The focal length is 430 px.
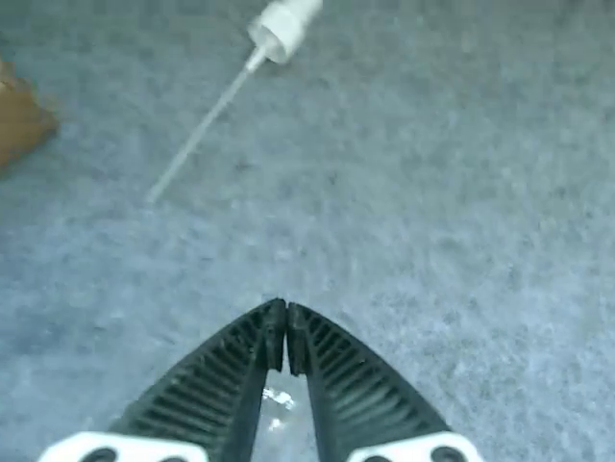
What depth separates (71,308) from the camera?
205 mm

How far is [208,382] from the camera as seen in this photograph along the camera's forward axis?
0.306ft

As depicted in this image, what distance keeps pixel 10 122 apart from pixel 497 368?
0.248 m

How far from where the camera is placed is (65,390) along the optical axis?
19.8cm

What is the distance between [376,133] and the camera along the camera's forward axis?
22.3 centimetres

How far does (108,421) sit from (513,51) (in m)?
0.272

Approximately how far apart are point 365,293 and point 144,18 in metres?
0.188

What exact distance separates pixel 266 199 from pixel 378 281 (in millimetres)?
68

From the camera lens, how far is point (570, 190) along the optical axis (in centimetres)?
21.8

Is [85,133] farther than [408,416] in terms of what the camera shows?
Yes

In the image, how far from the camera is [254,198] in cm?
21.6

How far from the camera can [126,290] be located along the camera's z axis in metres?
0.207

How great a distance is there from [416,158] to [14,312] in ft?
0.682

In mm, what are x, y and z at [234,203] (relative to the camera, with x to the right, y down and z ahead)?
(-42, -14, 215)

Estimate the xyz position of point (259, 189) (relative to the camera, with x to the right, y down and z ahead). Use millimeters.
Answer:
(-29, -21, 217)

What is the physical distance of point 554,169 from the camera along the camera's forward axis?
22.0cm

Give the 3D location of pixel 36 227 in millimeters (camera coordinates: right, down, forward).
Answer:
(-138, -2, 212)

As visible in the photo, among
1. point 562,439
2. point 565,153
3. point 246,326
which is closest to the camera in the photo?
point 246,326

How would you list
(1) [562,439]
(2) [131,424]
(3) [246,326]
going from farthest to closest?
(1) [562,439]
(3) [246,326]
(2) [131,424]

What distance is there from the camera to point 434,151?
221 millimetres

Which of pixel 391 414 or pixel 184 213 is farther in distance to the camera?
pixel 184 213

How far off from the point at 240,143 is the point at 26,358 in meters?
0.142

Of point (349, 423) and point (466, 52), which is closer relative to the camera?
point (349, 423)
